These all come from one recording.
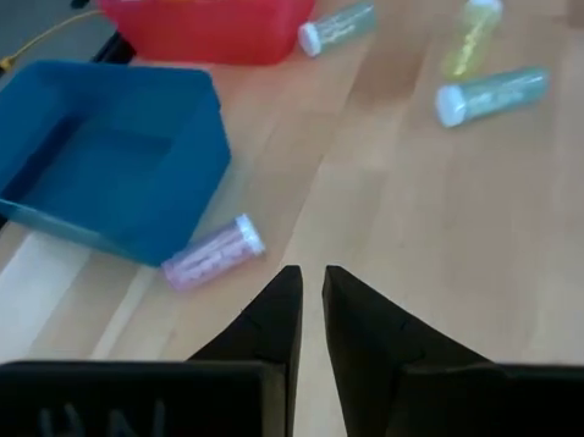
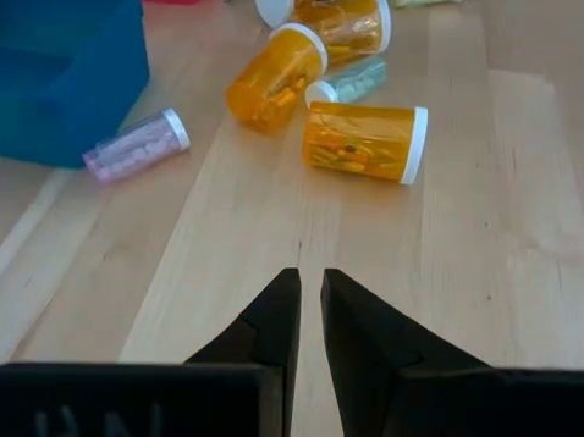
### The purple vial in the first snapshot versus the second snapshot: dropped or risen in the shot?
dropped

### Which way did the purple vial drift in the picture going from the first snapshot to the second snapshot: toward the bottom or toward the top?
toward the top

